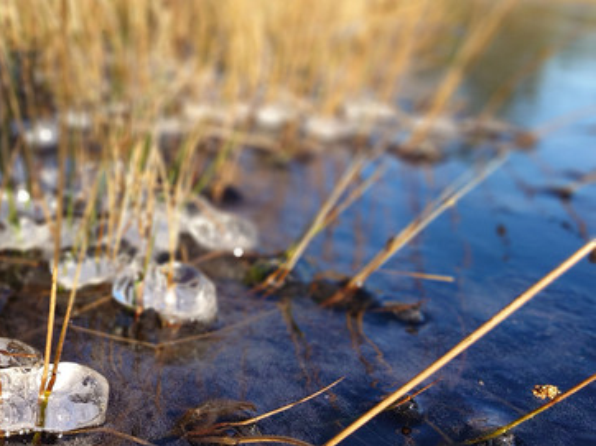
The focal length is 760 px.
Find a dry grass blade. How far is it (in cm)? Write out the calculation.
Pixel: (415, 227)
Edges: (326, 305), (504, 152)
Apparent size = √((504 - 326)² + (305 - 152)²) = 235 px
Physical size ≈ 15.0 cm
Depth = focal length × physical size / apparent size = 760 × 15.0 / 235 = 48.5 cm
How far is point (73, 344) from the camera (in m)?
0.418
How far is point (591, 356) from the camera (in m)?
0.418
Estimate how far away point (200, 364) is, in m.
0.411
